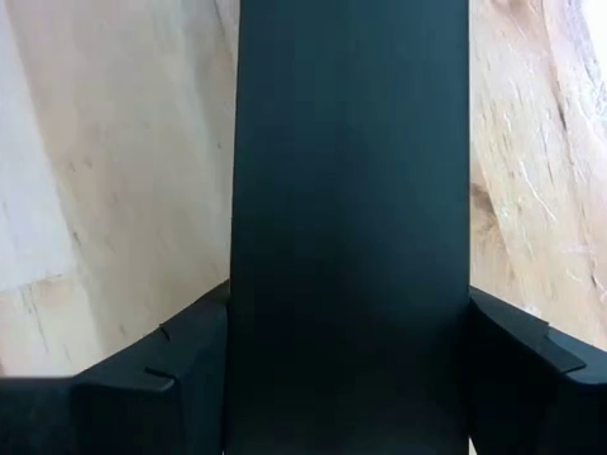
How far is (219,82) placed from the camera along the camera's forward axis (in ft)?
0.45

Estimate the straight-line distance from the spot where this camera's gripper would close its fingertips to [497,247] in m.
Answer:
0.06

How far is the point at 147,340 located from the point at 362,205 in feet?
0.15

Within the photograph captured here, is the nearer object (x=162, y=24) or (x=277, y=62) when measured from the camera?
(x=277, y=62)

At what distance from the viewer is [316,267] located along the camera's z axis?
0.264 feet

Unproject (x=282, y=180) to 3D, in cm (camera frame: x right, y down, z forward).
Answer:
(-0.4, -0.9, 8.2)

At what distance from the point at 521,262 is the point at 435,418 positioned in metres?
0.07

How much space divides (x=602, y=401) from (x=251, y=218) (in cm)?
6.2

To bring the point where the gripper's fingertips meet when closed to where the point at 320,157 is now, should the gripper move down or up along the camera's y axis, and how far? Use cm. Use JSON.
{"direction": "up", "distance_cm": 3.3}

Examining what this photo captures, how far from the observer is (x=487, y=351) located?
77 mm

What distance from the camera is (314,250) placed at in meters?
0.08

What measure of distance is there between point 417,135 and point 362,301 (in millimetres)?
35

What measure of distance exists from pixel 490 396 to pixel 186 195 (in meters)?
0.10

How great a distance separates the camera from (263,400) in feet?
0.26

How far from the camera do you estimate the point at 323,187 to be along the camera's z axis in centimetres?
8.1

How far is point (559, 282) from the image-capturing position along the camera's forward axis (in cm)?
13.3

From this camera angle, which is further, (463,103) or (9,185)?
(9,185)

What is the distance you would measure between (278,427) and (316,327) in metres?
0.02

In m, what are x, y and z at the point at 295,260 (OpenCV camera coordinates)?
(-0.002, 0.007, 0.081)

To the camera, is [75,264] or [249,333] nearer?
[249,333]

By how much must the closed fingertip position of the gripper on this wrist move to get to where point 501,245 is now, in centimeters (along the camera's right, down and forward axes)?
(5.1, -1.3, 2.4)

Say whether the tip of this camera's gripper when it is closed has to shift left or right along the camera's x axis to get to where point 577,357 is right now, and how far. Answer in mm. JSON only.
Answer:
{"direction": "right", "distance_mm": 29}

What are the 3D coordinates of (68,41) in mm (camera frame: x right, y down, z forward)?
(-77, -61, 136)

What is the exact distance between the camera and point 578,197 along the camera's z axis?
0.14 metres

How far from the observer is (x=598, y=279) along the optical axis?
13.3 cm
